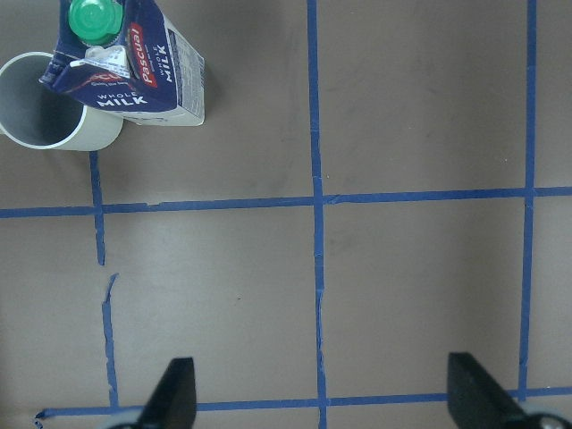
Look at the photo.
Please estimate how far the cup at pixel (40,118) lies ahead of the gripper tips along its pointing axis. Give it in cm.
Looks like 27.2 centimetres.
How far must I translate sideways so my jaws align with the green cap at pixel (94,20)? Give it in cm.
13.2 centimetres to the left to line up with the green cap at pixel (94,20).
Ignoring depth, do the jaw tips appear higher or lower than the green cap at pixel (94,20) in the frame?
In the frame, the jaw tips appear lower than the green cap at pixel (94,20).
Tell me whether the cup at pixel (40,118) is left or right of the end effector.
Pretty sure it's left.
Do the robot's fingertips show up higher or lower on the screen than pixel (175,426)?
The robot's fingertips are higher in the photo.
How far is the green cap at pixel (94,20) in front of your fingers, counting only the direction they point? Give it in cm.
11.6 centimetres more.
